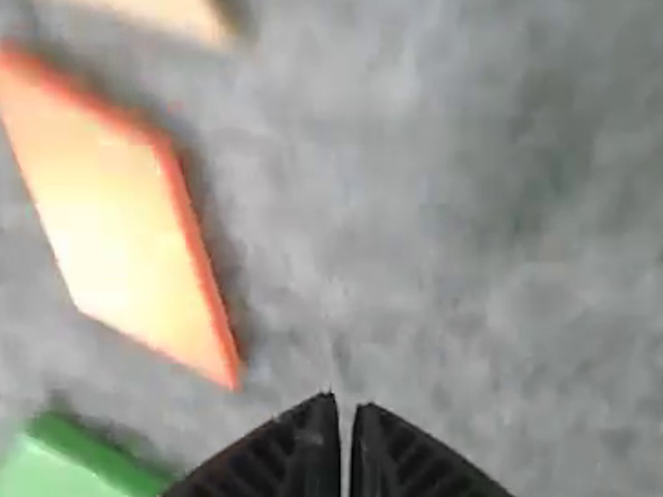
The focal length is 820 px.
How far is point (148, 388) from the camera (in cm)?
16.9
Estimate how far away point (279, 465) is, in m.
0.11
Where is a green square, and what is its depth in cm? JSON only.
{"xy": [64, 490], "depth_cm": 16.7}
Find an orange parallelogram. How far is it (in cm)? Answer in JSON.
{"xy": [104, 177], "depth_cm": 14.5}
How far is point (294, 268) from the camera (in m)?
0.16
